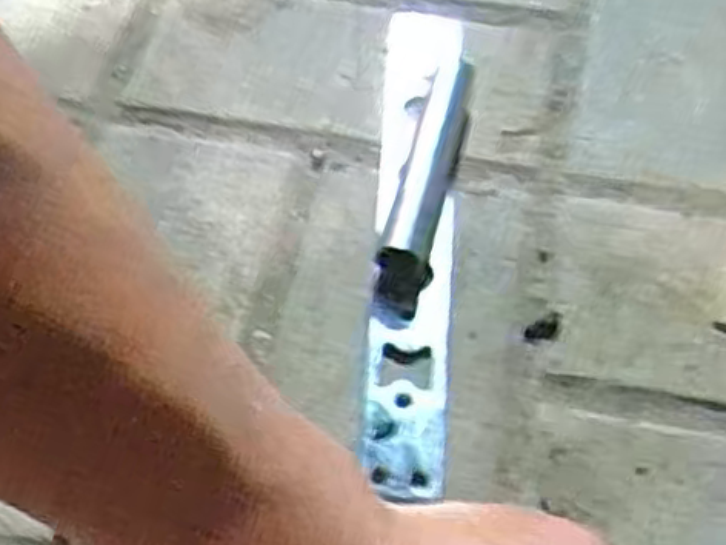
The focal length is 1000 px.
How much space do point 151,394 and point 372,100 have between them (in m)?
0.285

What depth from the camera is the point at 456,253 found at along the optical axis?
40.2cm

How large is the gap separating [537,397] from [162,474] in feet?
0.675

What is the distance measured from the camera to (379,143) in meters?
0.434

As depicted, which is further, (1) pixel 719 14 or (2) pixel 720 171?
(1) pixel 719 14

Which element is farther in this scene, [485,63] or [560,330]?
[485,63]

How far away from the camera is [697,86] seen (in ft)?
1.493

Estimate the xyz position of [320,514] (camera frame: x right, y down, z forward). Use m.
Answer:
(-0.009, 0.051, 0.207)

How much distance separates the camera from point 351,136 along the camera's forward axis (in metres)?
0.438

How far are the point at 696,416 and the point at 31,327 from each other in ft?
0.856

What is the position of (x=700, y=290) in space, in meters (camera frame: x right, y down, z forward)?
(0.132, 0.007, 0.391)

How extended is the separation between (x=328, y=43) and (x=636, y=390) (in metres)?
0.218

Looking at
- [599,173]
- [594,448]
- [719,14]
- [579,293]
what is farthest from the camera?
[719,14]

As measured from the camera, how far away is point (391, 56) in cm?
46.0

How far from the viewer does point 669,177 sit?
0.427 m

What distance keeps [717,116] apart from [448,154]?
0.121 metres

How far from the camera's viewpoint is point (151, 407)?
0.602 ft

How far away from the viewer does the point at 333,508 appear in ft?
0.691

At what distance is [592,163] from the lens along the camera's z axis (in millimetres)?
433

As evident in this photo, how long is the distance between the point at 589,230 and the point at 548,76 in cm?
8.9

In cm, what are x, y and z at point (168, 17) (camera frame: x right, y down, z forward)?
(-9.4, -12.2, 48.5)

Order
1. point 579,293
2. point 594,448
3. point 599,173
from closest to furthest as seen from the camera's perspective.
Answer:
1. point 594,448
2. point 579,293
3. point 599,173

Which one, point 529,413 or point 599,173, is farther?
point 599,173
